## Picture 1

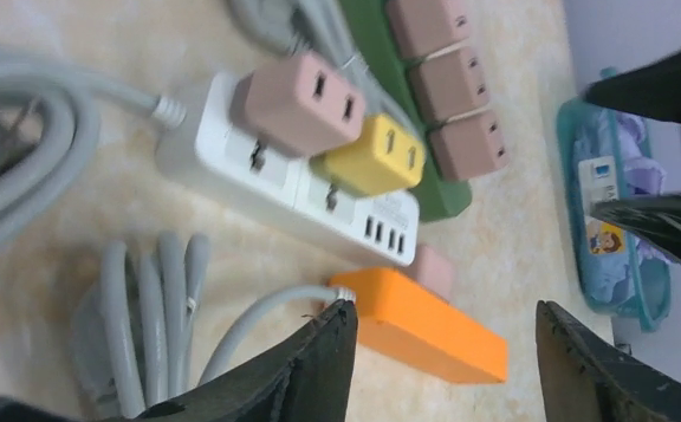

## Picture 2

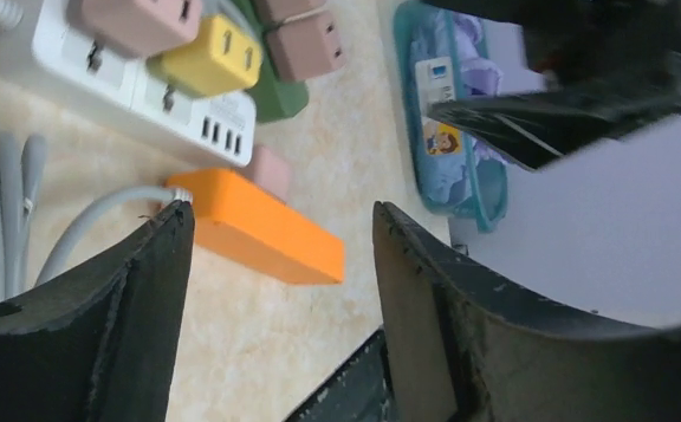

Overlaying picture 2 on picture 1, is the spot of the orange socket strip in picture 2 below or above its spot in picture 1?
above
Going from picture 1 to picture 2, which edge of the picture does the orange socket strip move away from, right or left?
right
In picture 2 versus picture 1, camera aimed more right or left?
right
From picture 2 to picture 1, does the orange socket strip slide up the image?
no
